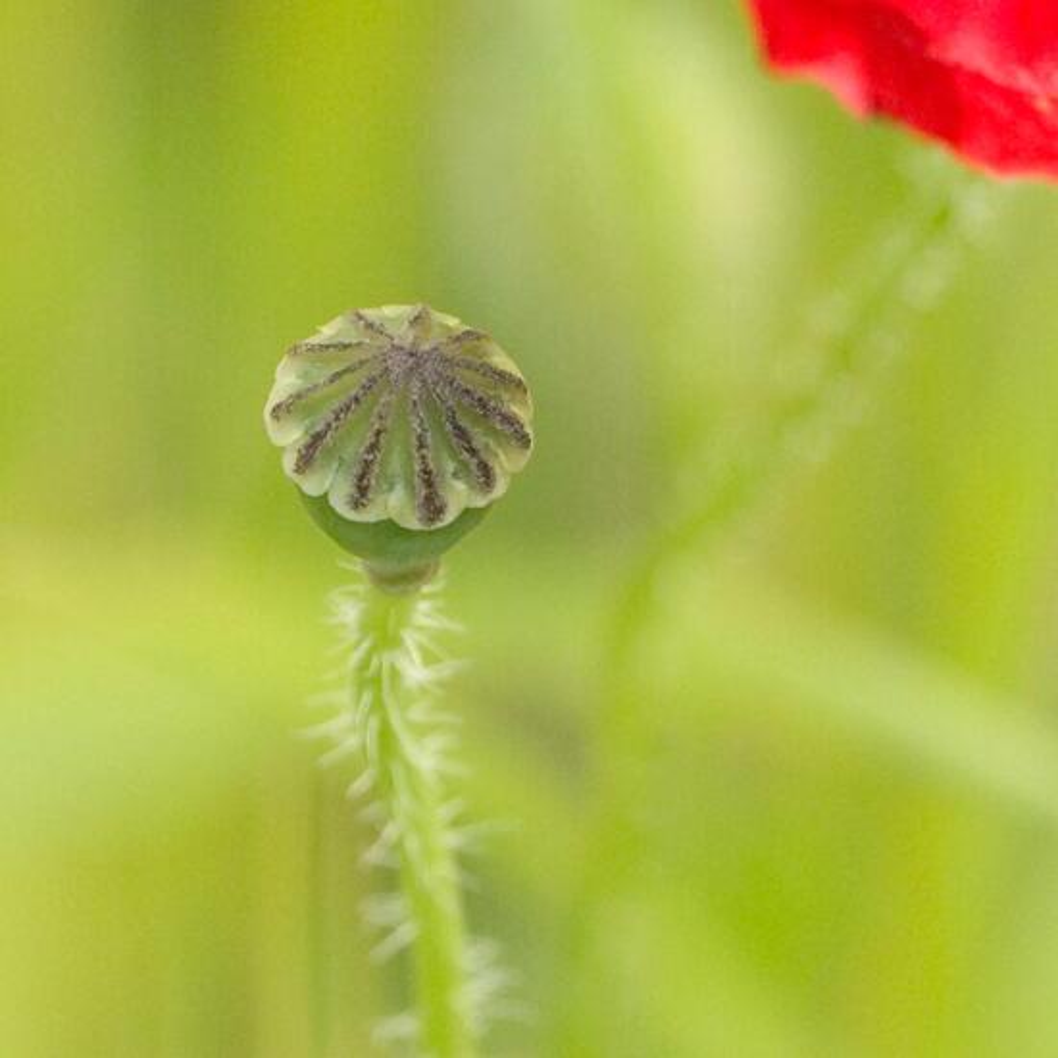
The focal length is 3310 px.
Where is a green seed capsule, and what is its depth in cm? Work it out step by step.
Location: (399, 431)
Edge pixels: (377, 308), (426, 578)
Size in pixels = √((426 - 377)² + (578 - 308)²) = 274 px
True size ≈ 1.1 cm
Distance = focal length × true size / size in pixels = 3310 × 1.1 / 274 = 13.3 cm
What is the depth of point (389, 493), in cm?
13.8
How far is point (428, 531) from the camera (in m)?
0.138
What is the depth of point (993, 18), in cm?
14.6
